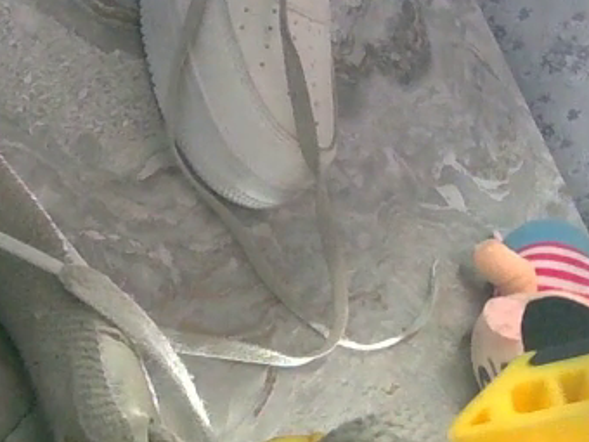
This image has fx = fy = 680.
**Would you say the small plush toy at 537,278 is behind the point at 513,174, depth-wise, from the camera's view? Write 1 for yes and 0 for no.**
0

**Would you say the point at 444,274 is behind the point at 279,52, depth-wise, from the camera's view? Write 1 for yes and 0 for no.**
1

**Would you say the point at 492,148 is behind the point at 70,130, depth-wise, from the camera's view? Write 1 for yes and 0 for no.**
1

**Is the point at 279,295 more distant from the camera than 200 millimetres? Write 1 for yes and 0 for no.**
1

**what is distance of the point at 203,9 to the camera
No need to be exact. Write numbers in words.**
Two hundred seventy-four millimetres.

